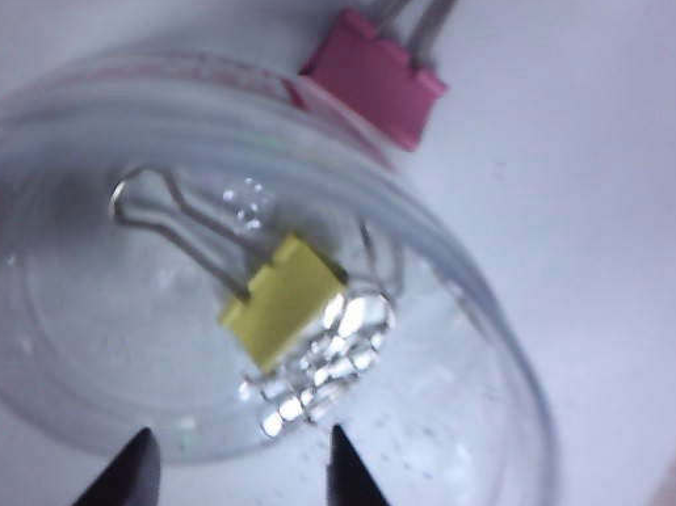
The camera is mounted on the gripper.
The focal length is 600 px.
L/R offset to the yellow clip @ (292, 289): 6 mm right
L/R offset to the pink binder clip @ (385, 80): 24 mm right
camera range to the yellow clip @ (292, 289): 126 mm
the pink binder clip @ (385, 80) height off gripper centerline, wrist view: 42 mm up
